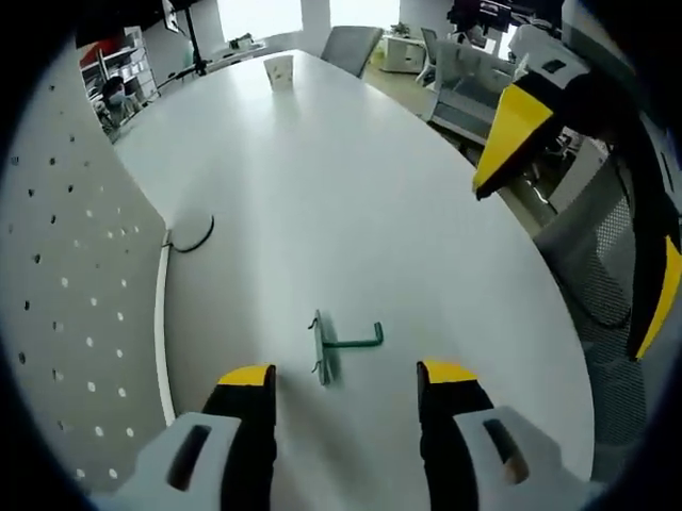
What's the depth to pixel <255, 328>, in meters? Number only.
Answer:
0.140
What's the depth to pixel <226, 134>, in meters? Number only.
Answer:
0.286
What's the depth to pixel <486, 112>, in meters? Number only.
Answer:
0.784
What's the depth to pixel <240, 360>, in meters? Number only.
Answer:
0.129
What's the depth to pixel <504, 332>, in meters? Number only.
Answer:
0.133
